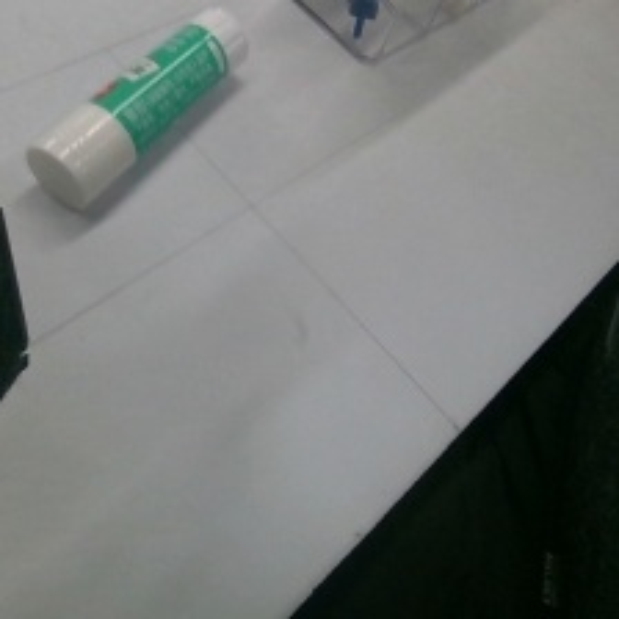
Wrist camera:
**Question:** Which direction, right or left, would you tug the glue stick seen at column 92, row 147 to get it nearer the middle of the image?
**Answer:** right

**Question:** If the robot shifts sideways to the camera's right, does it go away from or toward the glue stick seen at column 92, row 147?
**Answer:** away from

